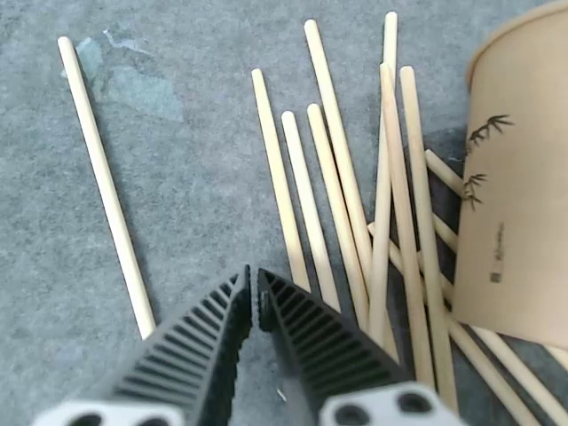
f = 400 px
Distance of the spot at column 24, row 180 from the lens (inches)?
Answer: About 6.4 inches
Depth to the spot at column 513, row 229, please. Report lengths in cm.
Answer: About 10.6 centimeters
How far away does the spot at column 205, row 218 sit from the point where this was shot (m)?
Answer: About 0.158 meters
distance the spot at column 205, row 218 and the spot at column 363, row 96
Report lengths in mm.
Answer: About 85 millimeters
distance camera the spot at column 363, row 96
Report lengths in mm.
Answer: About 172 millimeters
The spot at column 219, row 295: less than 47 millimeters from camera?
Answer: Nope
